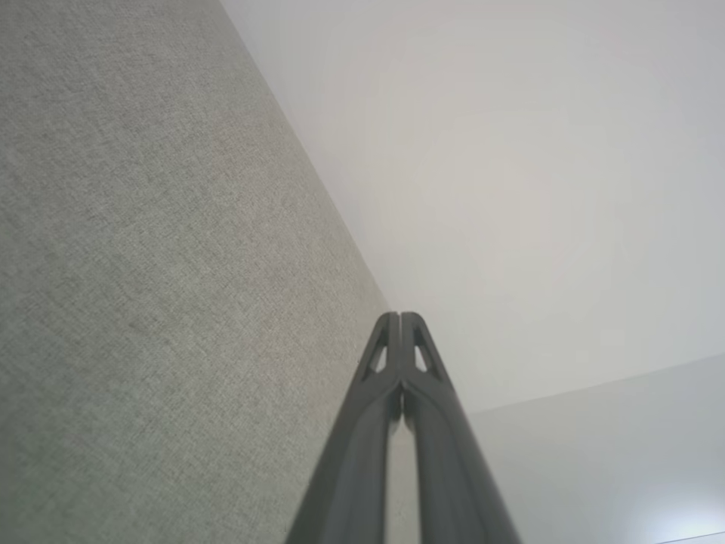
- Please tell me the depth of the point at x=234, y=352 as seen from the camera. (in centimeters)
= 22.8
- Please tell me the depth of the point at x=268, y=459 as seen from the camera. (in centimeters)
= 22.4
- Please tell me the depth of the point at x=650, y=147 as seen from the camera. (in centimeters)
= 46.6
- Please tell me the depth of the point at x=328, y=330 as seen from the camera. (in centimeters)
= 32.1
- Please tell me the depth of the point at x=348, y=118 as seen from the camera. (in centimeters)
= 57.4
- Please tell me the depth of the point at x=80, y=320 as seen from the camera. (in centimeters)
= 16.5
